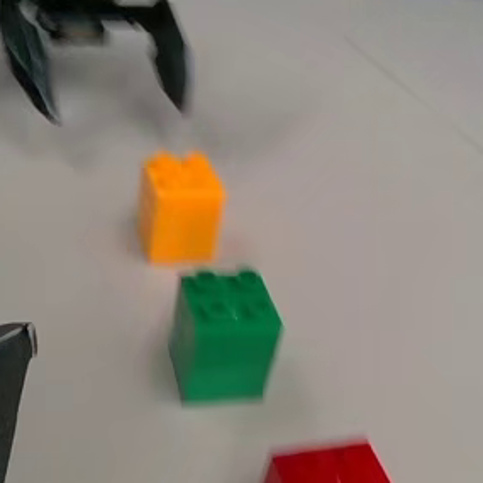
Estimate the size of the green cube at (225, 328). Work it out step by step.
True span ≈ 4.6 cm
Endpoints: (225, 272), (225, 400)
Span in the image = 400 − 272 = 128 px
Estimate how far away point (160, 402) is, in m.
0.237
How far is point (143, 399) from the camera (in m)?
0.237
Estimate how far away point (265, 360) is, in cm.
23.2
